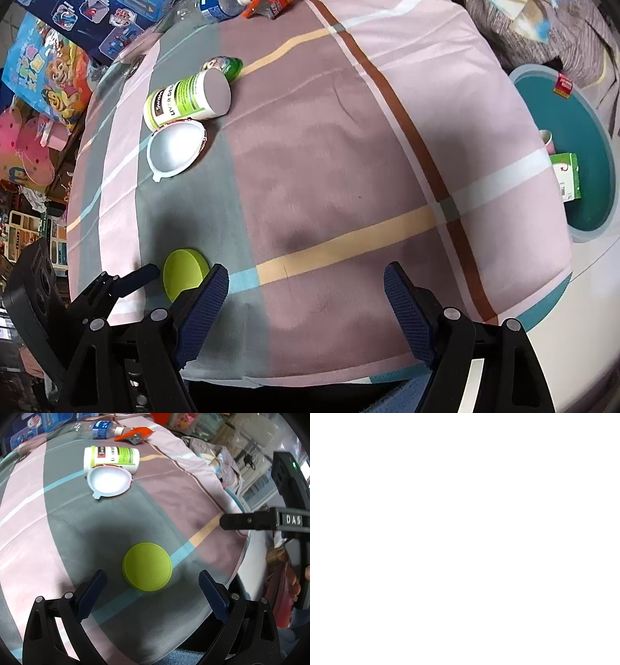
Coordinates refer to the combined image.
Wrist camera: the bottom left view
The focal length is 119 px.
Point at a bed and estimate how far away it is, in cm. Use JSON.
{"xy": [184, 494], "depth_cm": 20.5}
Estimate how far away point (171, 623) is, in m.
0.110
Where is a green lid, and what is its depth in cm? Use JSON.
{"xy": [147, 566], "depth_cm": 12.4}
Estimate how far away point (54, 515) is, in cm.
11.9
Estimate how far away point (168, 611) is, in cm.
11.6
